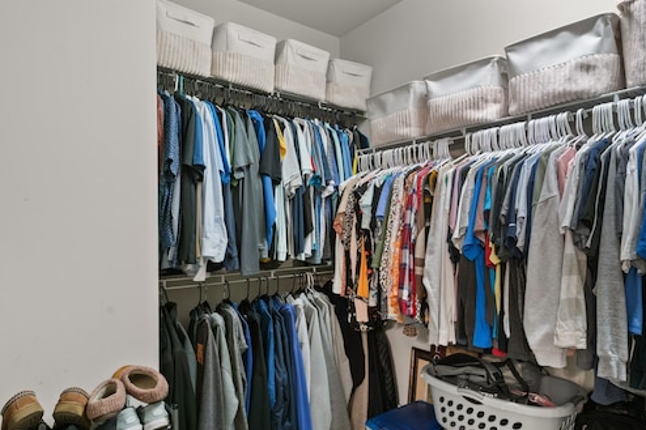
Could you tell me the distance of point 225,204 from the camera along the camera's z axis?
2.11m

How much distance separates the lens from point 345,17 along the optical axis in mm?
2903

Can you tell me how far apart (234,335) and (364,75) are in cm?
186

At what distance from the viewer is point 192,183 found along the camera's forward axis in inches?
78.8

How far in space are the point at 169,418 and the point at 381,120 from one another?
1.89m

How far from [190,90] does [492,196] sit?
1.66 meters

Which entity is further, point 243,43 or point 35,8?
point 243,43

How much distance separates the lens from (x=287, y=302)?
2.46 m

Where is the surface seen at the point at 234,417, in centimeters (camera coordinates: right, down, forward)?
(-43, 101, 204)

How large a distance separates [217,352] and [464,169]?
1.45 m

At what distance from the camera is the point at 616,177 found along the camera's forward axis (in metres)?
1.33

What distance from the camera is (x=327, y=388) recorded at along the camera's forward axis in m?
2.38

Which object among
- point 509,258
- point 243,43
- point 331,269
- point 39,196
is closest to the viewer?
point 39,196

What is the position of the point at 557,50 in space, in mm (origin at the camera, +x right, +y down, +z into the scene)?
(938, -655, 1640)

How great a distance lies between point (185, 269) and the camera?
201 centimetres

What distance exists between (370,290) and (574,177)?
3.66 feet

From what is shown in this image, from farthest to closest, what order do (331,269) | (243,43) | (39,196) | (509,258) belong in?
(331,269), (243,43), (509,258), (39,196)

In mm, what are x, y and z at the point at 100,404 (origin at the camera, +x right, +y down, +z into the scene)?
(-566, 484, 1061)

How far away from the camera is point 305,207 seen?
239cm

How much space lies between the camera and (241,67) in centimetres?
228

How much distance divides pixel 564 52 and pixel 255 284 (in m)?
2.01

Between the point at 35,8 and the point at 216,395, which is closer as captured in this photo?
the point at 35,8

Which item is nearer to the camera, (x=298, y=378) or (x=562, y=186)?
(x=562, y=186)
